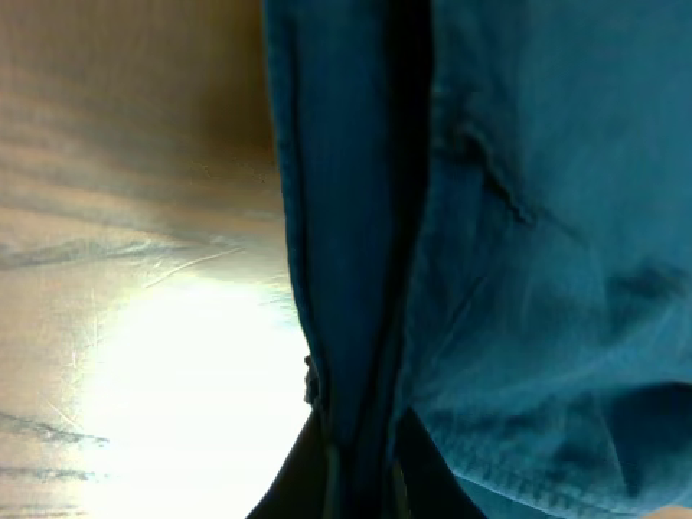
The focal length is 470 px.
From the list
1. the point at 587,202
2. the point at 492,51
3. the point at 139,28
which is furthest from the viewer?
the point at 587,202

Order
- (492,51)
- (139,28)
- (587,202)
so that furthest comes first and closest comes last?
(587,202)
(492,51)
(139,28)

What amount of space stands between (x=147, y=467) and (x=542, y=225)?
0.564ft

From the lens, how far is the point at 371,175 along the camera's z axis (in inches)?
6.25

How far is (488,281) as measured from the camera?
0.177 meters

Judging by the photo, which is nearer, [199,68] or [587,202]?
[199,68]

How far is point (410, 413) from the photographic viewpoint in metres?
0.087

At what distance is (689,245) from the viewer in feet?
0.635

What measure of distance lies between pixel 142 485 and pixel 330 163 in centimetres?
13.3

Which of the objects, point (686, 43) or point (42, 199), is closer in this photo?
point (42, 199)

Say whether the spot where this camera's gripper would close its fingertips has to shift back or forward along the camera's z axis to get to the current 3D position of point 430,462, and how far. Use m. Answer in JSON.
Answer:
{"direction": "back", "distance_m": 0.026}

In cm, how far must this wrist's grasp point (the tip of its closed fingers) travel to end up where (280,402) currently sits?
8.6

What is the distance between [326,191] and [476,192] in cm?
5.8

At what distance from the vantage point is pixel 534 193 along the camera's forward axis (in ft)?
0.579

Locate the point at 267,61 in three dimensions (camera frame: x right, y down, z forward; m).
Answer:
(-0.025, -0.063, 0.148)

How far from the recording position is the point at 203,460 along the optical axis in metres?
0.173

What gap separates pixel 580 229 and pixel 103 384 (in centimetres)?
18.5

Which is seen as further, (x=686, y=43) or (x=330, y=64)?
(x=686, y=43)

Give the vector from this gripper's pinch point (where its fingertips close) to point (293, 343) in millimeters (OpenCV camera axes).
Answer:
(-22, -3, 76)

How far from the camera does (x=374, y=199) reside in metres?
0.159

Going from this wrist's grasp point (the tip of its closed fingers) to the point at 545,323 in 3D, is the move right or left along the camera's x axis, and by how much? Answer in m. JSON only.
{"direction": "right", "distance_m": 0.075}

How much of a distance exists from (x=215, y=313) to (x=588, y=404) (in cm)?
16.1

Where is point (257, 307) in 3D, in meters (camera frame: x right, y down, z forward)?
(-0.031, 0.017, 0.165)

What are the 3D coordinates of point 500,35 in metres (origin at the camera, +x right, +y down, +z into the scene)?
(0.054, -0.078, 0.160)

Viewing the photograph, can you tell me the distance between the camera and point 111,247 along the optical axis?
151 mm

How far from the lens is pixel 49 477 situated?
0.162 meters

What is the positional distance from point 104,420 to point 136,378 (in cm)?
1.8
